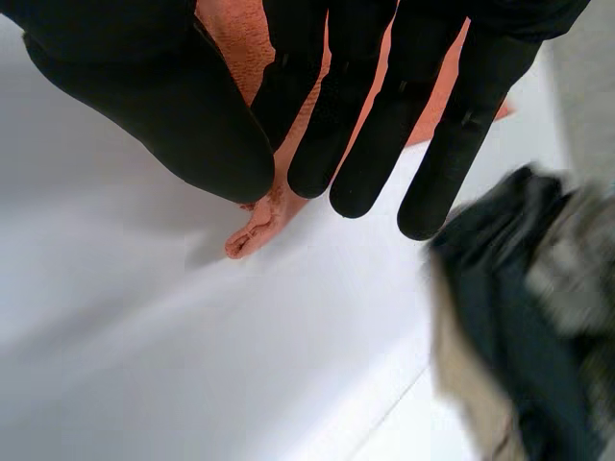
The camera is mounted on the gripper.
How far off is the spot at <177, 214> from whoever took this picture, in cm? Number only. 17.5
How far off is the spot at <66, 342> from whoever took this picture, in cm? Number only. 14.3
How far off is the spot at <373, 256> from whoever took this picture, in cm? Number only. 26.1
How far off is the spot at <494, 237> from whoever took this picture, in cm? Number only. 27.5
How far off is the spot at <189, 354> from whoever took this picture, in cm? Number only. 17.3
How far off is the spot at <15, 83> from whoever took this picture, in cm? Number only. 13.9
